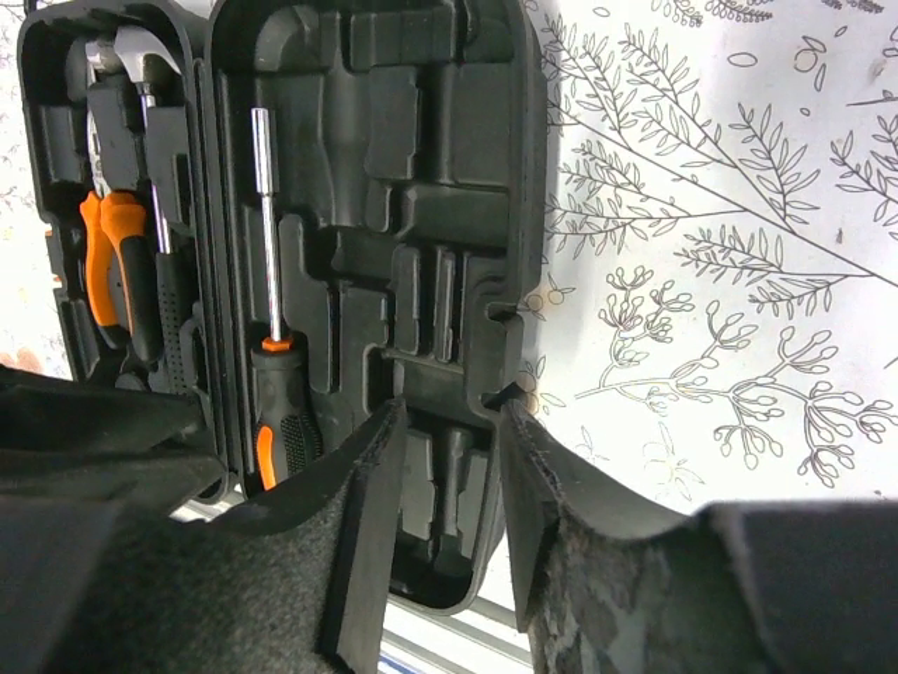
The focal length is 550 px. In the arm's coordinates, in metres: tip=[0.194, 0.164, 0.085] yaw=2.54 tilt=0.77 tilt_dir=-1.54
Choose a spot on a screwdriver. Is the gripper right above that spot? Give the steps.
Screwdriver: at (288, 438)
Going straight down, the gripper lands at: (555, 341)
Error right in the image ≈ -0.117 m
Error up in the image ≈ -0.055 m
Image right, in the arm's axes = (cos(yaw), sin(yaw)) = (cos(2.54), sin(2.54)) = (-0.824, 0.566)
Image up, in the arm's axes = (-sin(yaw), cos(yaw)) = (-0.566, -0.824)
Move = error right * image right + error up * image up = -0.117 * (-0.824, 0.566) + (-0.055) * (-0.566, -0.824) = (0.128, -0.021) m
New position = tip + move = (0.194, 0.164) + (0.128, -0.021) = (0.322, 0.143) m
Distance to move = sqrt(0.128^2 + (-0.021)^2) = 0.130 m
Lined up (within 0.02 m)? 0.130 >= 0.02, so no
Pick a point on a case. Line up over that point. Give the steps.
Case: at (407, 104)
Going straight down, the gripper lands at: (555, 341)
Error right in the image ≈ -0.052 m
Error up in the image ≈ 0.088 m
Image right, in the arm's axes = (cos(yaw), sin(yaw)) = (cos(2.54), sin(2.54)) = (-0.824, 0.566)
Image up, in the arm's axes = (-sin(yaw), cos(yaw)) = (-0.566, -0.824)
Move = error right * image right + error up * image up = -0.052 * (-0.824, 0.566) + 0.088 * (-0.566, -0.824) = (-0.007, -0.102) m
New position = tip + move = (0.194, 0.164) + (-0.007, -0.102) = (0.187, 0.062) m
Distance to move = sqrt((-0.007)^2 + (-0.102)^2) = 0.102 m
Lined up before moving (within 0.02 m)? 0.102 >= 0.02, so no
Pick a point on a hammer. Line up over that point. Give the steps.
Hammer: at (148, 63)
Going straight down, the gripper lands at: (555, 341)
Error right in the image ≈ -0.188 m
Error up in the image ≈ 0.115 m
Image right, in the arm's axes = (cos(yaw), sin(yaw)) = (cos(2.54), sin(2.54)) = (-0.824, 0.566)
Image up, in the arm's axes = (-sin(yaw), cos(yaw)) = (-0.566, -0.824)
Move = error right * image right + error up * image up = -0.188 * (-0.824, 0.566) + 0.115 * (-0.566, -0.824) = (0.090, -0.201) m
New position = tip + move = (0.194, 0.164) + (0.090, -0.201) = (0.284, -0.037) m
Distance to move = sqrt(0.090^2 + (-0.201)^2) = 0.220 m
Lined up before moving (within 0.02 m)? 0.220 >= 0.02, so no
